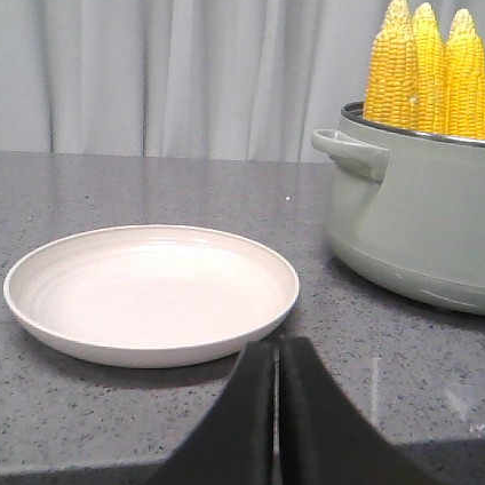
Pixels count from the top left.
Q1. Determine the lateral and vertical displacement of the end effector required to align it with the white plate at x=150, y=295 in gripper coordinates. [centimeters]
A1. 8.3 centimeters to the left and 12.0 centimeters down.

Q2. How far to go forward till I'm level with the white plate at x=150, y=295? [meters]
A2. 0.266 meters.

